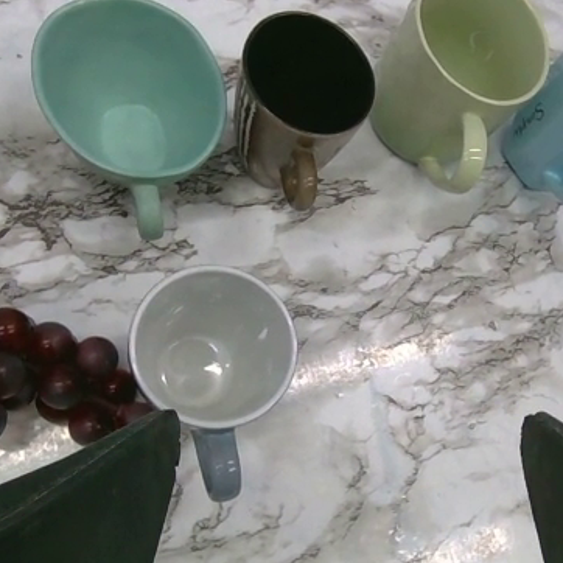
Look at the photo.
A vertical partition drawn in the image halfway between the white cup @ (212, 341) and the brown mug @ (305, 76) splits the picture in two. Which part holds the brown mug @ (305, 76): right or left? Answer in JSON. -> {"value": "right"}
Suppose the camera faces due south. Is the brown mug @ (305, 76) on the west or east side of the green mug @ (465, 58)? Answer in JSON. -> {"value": "east"}
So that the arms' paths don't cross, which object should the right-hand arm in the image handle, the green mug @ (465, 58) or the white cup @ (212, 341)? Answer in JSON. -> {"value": "the green mug"}
